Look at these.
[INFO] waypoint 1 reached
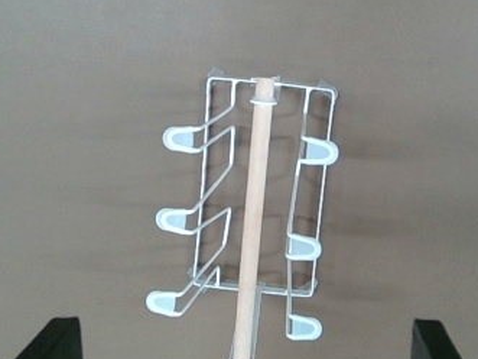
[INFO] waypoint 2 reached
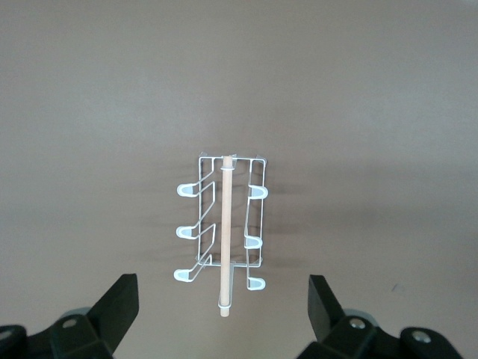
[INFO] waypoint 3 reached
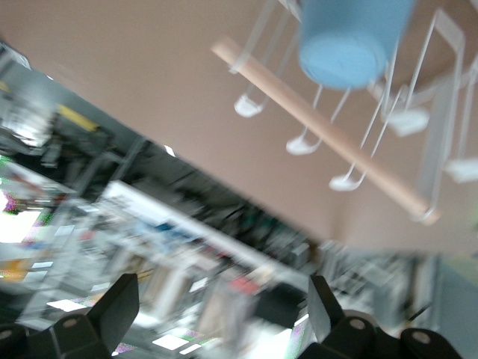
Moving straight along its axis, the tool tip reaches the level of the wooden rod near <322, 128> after 6.0 centimeters.
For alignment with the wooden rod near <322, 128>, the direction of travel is right.
